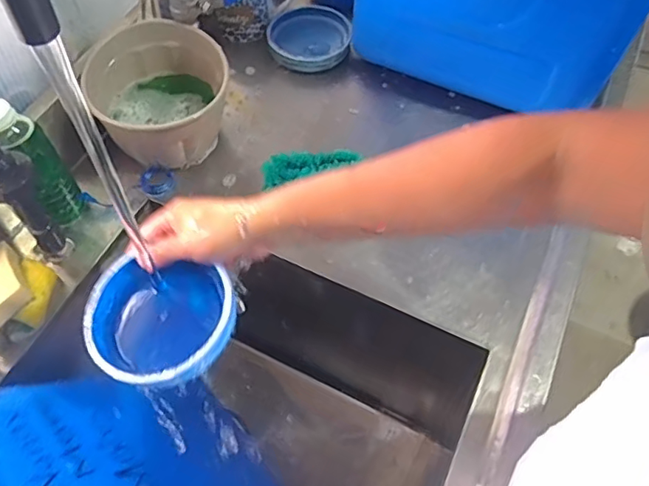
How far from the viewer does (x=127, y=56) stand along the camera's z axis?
2.201 ft

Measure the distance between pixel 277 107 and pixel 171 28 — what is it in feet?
0.555

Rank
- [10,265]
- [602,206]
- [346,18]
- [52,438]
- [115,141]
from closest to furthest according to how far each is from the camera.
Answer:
[602,206] → [52,438] → [10,265] → [115,141] → [346,18]

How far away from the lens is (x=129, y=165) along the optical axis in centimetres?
66.3

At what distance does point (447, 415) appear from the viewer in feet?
2.589

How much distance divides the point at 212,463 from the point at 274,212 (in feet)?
0.860

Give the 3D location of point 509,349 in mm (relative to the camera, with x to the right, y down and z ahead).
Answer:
(180, 104, 561)

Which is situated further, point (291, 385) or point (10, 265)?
point (291, 385)

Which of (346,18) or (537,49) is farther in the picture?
(346,18)

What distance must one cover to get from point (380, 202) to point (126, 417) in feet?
0.981

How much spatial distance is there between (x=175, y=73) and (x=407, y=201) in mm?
451

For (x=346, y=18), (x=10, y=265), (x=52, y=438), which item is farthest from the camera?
(x=346, y=18)

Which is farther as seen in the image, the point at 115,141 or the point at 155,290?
the point at 115,141

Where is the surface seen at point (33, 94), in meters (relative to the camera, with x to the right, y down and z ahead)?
(-0.339, -0.173, 0.599)

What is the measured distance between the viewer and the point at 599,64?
63.3cm

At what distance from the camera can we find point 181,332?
1.451ft

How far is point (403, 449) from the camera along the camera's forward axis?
0.825 metres

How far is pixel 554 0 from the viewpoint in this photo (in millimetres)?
592

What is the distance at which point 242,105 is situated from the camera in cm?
73.1

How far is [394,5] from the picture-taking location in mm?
660

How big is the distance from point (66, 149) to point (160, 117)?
119 millimetres

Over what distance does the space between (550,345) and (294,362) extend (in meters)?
0.426

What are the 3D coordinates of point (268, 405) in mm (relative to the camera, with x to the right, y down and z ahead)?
(-89, 252, 852)
